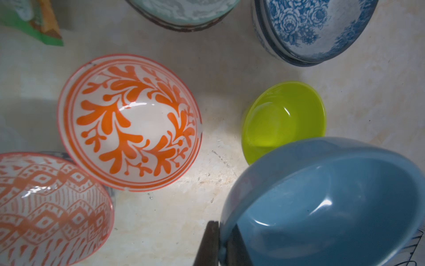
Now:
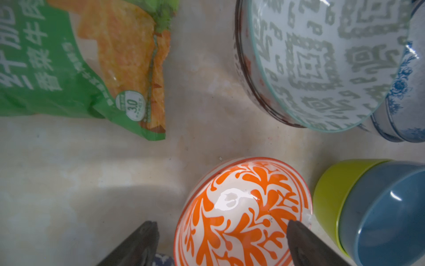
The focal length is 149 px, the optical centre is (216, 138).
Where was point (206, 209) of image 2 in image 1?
[122, 125]
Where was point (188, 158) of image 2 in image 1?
hidden
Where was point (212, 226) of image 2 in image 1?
[130, 141]
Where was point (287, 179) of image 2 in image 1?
[179, 89]
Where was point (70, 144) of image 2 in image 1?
out of view
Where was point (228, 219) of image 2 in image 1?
[148, 139]
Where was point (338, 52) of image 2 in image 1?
out of view
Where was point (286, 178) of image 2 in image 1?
[179, 89]
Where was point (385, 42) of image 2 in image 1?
out of view
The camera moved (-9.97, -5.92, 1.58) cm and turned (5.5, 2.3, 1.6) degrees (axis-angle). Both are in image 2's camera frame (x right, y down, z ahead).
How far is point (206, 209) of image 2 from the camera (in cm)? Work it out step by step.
Match in image 1: (122, 125)
Lens distortion: small, but non-square pixels can throw off triangulation
Depth ≈ 14.3 cm
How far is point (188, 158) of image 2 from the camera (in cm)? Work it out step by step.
Match in image 1: hidden, so can't triangulate
Depth ≈ 14.6 cm
